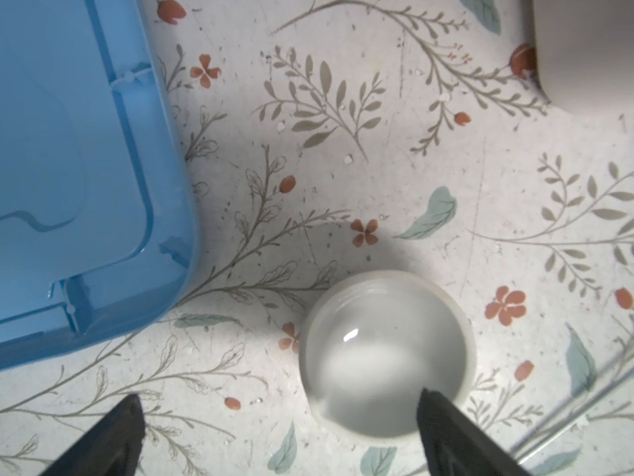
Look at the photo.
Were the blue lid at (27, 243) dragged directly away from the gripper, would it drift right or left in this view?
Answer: Left
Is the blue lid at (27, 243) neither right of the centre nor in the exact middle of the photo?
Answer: Yes
